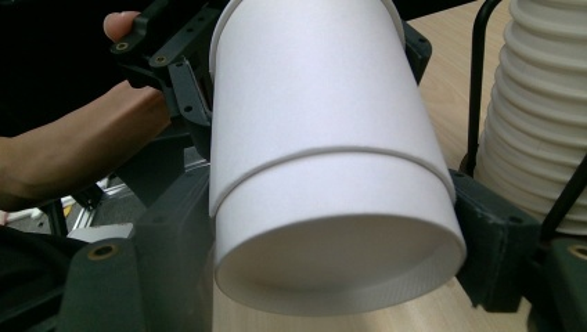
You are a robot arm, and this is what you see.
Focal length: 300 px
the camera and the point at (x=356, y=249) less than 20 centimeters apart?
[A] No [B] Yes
B
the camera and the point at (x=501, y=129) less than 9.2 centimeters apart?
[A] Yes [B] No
B
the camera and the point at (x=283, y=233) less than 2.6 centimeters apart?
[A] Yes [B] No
B
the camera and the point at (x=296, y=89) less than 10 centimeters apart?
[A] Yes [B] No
A
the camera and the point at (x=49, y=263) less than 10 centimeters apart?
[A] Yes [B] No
B
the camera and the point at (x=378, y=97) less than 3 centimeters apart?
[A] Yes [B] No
B
